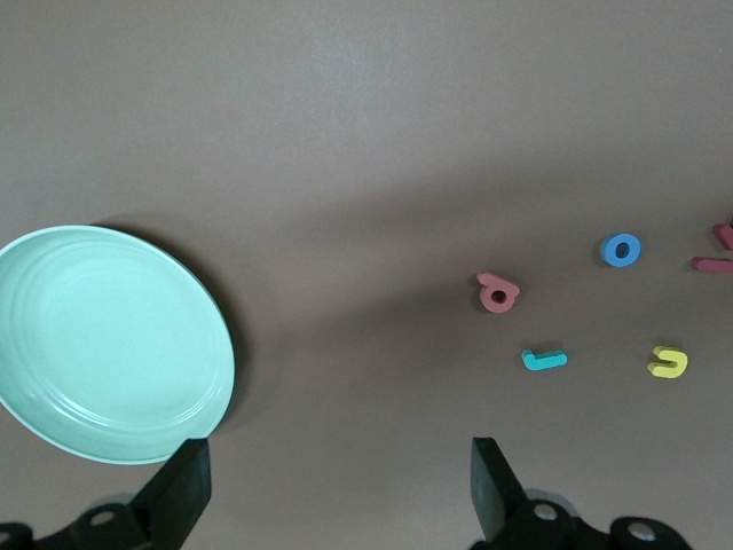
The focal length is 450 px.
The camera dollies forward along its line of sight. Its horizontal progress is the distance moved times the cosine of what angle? 73 deg
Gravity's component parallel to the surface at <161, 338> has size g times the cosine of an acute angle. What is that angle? 88 deg
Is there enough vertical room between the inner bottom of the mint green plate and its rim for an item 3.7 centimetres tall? no
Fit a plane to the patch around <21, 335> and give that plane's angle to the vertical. 66 deg
